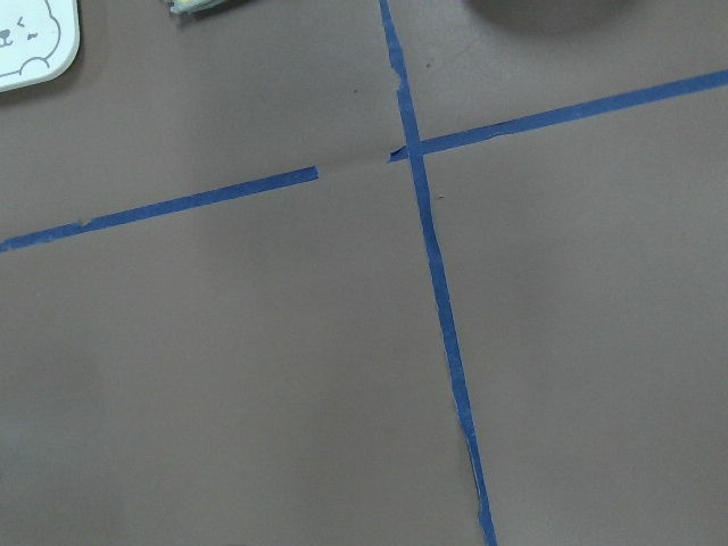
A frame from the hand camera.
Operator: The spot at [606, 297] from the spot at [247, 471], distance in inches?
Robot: Roughly 11.0 inches
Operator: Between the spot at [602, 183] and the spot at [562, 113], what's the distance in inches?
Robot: Roughly 2.2 inches
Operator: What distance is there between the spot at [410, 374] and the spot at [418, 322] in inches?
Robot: Roughly 1.4 inches
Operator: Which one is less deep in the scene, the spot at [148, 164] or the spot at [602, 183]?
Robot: The spot at [602, 183]
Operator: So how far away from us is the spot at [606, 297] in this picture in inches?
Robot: Roughly 13.7 inches
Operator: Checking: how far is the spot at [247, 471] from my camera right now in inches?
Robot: Roughly 15.0 inches
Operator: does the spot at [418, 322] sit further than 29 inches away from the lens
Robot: No
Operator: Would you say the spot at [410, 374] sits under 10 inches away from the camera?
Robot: No
